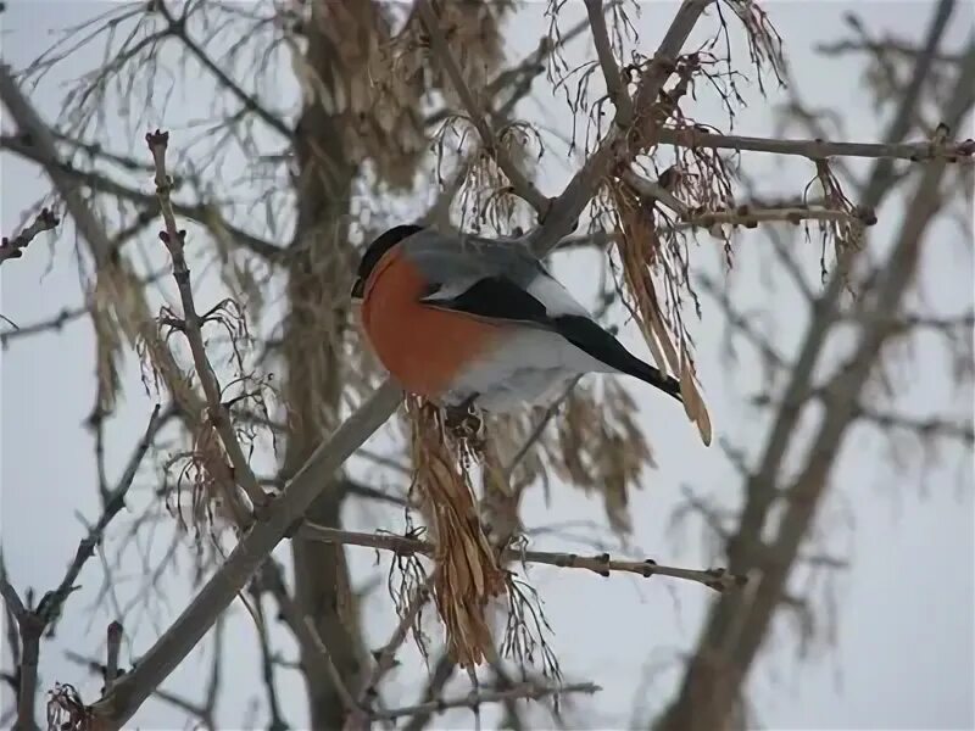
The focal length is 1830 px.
Teleop here, how wide is the bird so I can set the jaws, in centimeters?

Approx. 8.1 centimetres

Depth to the bird, please. Answer in centimeters.

Approx. 82.5 centimetres

What length does the bird have, in centimeters?

Approx. 15.5 centimetres

Okay, and how long is the thin twig at <529, 556>, in centimeters?

Approx. 18.6 centimetres

What depth would a depth sensor at the camera report for the thin twig at <529, 556>, in centimeters?

Approx. 77.0 centimetres

